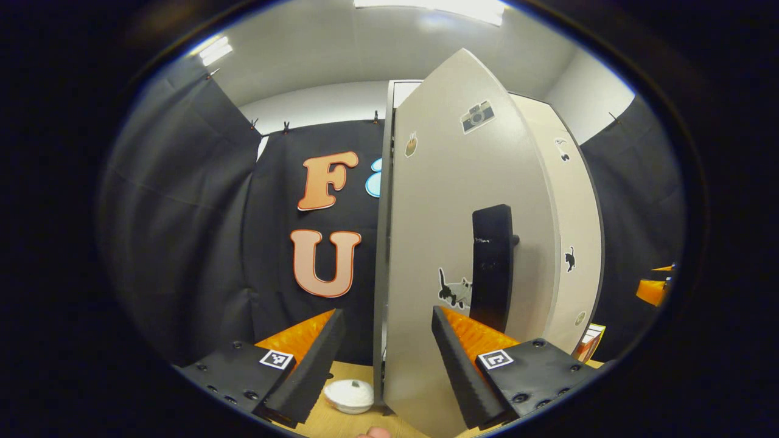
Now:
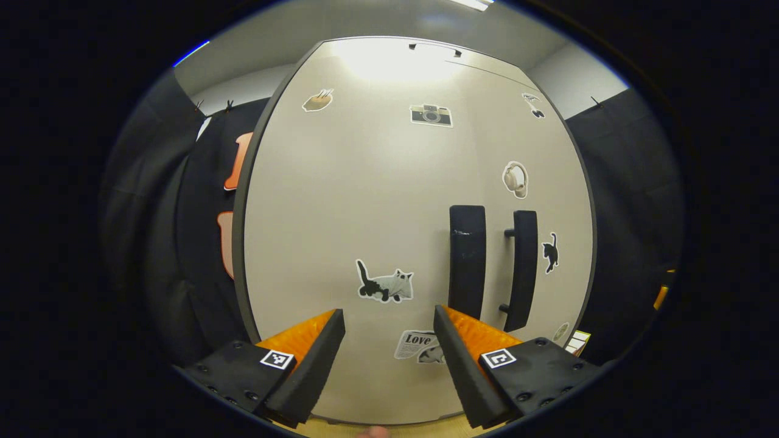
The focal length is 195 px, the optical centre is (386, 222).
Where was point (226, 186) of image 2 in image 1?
[300, 206]
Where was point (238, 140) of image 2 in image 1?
[306, 163]
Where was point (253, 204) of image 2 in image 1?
[397, 232]
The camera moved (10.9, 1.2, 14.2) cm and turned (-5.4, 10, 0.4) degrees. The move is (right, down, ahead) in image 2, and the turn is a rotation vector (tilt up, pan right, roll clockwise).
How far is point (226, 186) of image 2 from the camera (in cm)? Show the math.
Same point in image 1: (300, 206)
Lens distortion: too large to triangulate
Depth by eye ≈ 56.3 cm
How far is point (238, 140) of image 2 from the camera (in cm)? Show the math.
Same point in image 1: (306, 163)
Lens distortion: too large to triangulate
Depth by eye ≈ 58.9 cm
